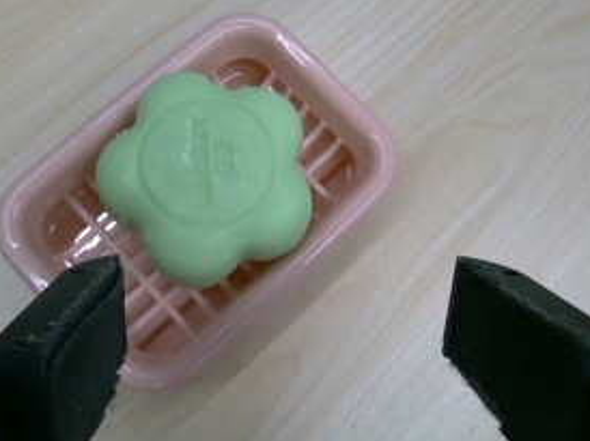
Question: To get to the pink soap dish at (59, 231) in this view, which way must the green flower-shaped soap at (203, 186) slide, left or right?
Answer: Left.

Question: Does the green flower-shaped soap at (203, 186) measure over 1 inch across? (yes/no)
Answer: Yes.

